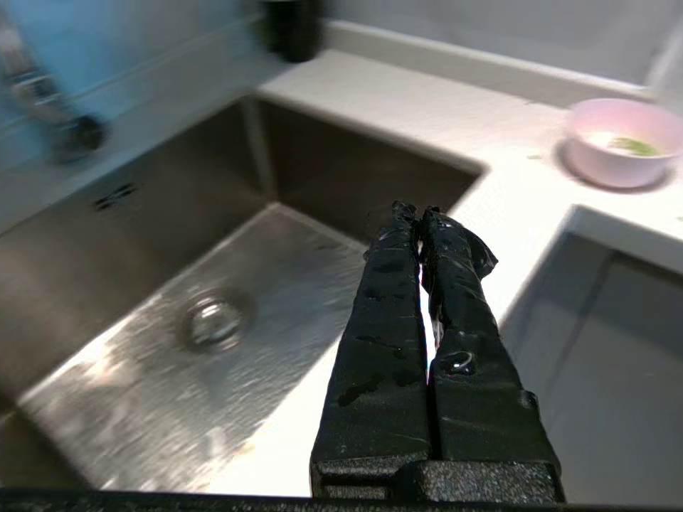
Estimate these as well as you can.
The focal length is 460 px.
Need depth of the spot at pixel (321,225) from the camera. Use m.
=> Approximately 0.780 m
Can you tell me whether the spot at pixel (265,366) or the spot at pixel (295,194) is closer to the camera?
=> The spot at pixel (265,366)
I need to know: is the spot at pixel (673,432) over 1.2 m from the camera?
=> No
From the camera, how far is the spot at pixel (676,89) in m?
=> Approximately 0.597 m
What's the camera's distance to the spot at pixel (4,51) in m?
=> Approximately 0.531 m
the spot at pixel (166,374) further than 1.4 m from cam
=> No
